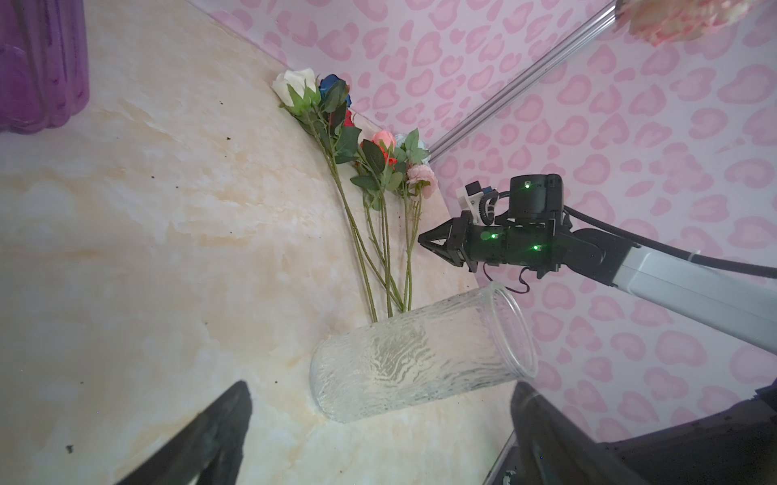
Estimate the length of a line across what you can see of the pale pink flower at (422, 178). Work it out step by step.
True size ≈ 7.4 cm
Edge pixels: (409, 167), (435, 189)
Apparent size = √((435 - 409)² + (189 - 167)²) = 34 px
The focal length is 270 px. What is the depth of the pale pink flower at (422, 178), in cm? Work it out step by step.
Depth = focal length × true size / apparent size = 270 × 7.4 / 34 = 58.8 cm
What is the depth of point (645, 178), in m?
0.607
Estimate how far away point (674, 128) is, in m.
0.583
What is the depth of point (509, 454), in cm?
49.6
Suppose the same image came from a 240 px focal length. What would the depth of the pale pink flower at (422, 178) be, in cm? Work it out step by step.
Depth = focal length × true size / apparent size = 240 × 7.4 / 34 = 52.2 cm
